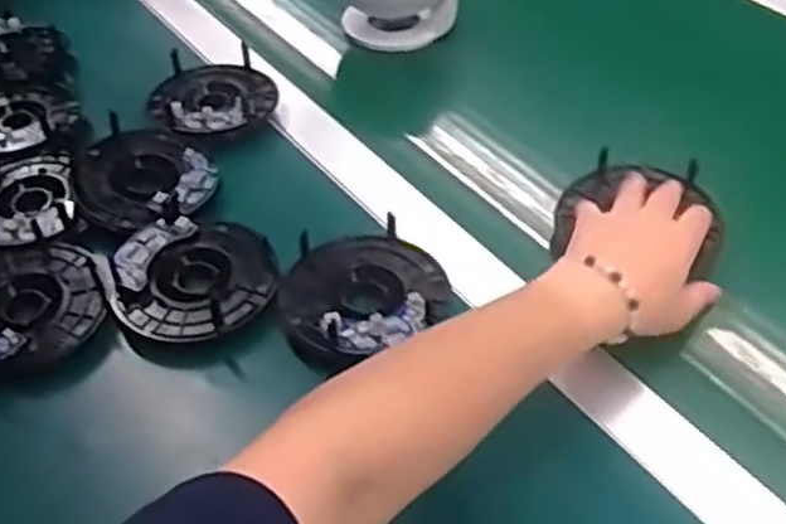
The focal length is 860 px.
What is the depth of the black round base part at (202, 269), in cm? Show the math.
Edge pixels: (104, 273), (280, 273)
Real size ≈ 11.2 cm
Apparent size = 280 − 104 = 176 px
Distance from the camera = focal length × real size / apparent size = 860 × 11.2 / 176 = 54.7 cm
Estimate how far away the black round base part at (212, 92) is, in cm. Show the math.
Edge pixels: (147, 100), (279, 99)
Real size ≈ 10.5 cm
Apparent size = √((279 − 147)² + (100 − 99)²) = 132 px
Distance from the camera = focal length × real size / apparent size = 860 × 10.5 / 132 = 68.4 cm
